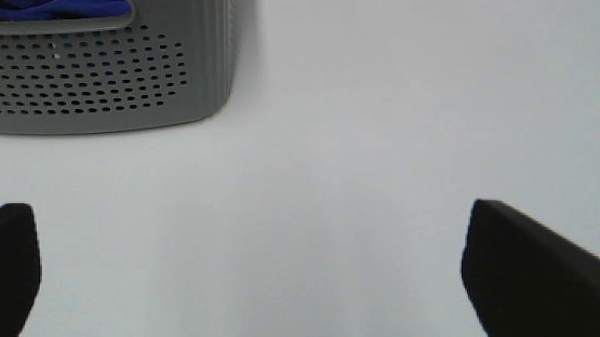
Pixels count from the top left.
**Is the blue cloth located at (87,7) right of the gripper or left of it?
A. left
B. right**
A.

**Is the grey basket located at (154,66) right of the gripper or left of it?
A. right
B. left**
B.

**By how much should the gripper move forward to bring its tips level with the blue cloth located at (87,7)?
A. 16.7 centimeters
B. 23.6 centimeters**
B.

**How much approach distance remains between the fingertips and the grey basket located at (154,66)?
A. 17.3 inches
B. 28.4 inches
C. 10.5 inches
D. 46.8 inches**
C.

